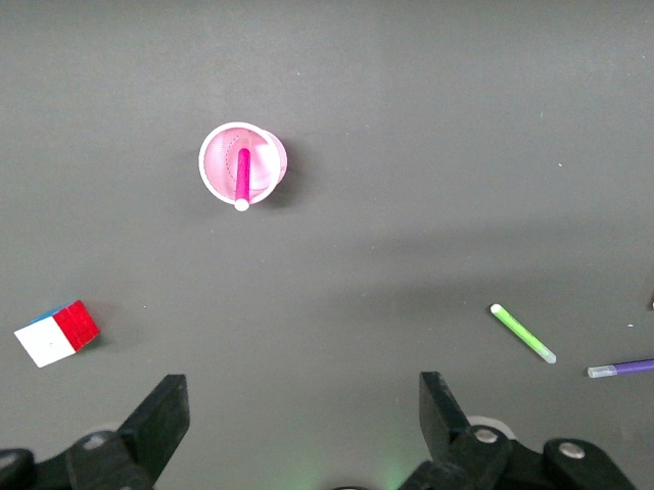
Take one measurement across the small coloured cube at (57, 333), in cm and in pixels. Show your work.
Real size ≈ 6.5 cm
Edges: (45, 313), (70, 354)
Apparent size = sqrt((70 - 45)^2 + (354 - 313)^2) = 48 px
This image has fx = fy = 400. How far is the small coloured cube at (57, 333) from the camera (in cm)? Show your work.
Depth = focal length * real size / apparent size = 400 * 6.5 / 48 = 54.2 cm
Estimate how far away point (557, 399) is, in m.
0.618
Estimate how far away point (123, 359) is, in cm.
60.6
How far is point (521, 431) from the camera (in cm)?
63.3
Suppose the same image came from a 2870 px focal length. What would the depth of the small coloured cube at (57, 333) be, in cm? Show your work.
Depth = focal length * real size / apparent size = 2870 * 6.5 / 48 = 388.6 cm
